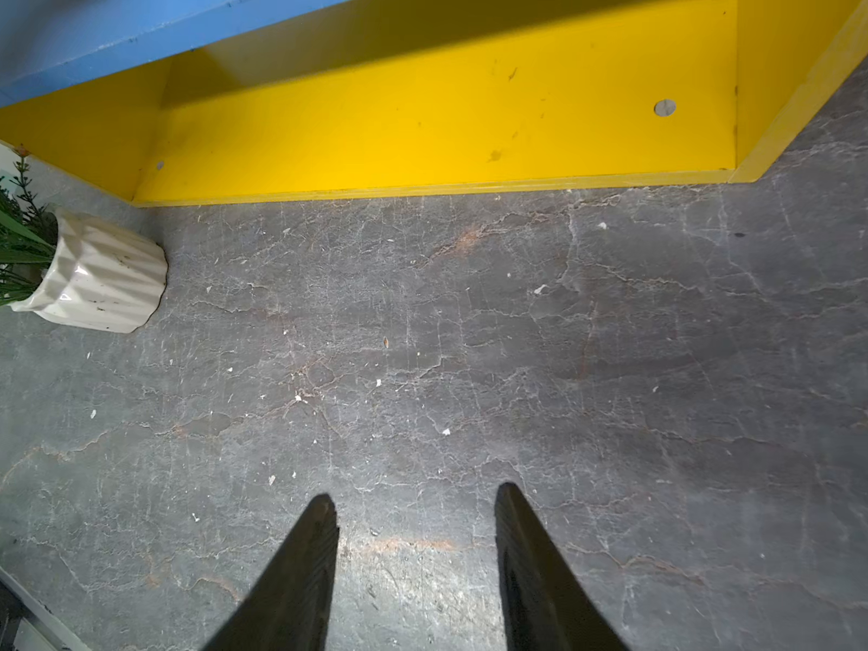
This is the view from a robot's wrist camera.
1. What's the depth of the white ribbed pot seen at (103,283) in this frame? No need to be exact.
I'd say 12 inches.
2. Which side would I find the white ribbed pot on relative to my fingers, left or right?
For the white ribbed pot, it's left.
